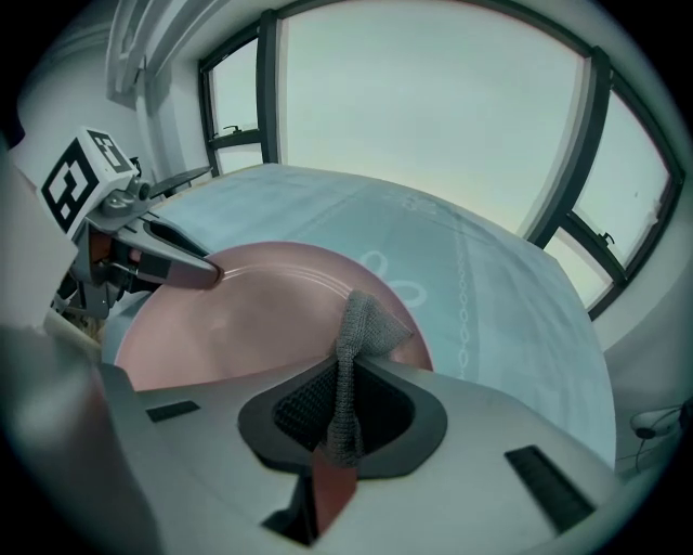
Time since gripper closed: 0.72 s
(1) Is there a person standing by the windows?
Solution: No, nobody is there.
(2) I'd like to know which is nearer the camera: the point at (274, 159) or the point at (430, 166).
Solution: point at (430, 166)
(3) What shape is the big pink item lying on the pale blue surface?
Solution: It is round, like a disc.
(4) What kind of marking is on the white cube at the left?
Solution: It has black-and-white square patterns, like fiducial markers.
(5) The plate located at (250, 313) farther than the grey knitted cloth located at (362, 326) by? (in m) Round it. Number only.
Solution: 0.03
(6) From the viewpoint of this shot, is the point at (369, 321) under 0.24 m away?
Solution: Yes
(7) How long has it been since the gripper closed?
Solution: 0.72 s
